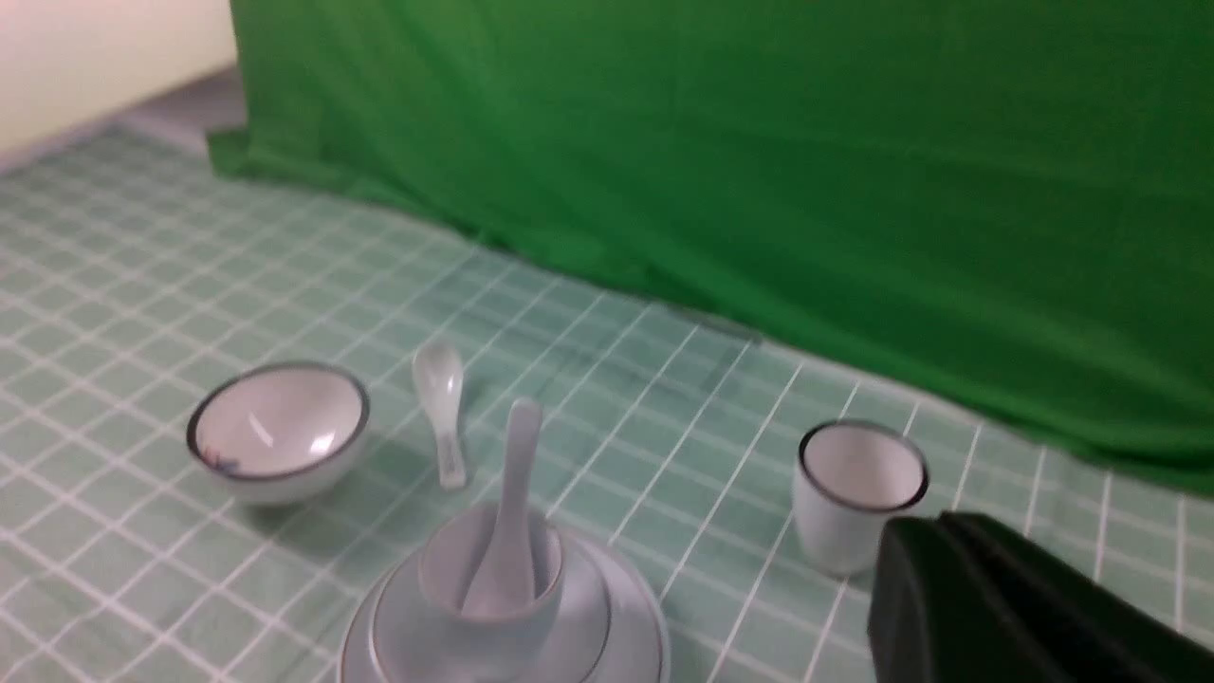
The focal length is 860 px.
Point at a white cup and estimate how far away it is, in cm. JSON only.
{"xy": [861, 477], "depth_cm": 52.9}
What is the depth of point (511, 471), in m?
0.449
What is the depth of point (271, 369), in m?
0.606
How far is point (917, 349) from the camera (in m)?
0.692
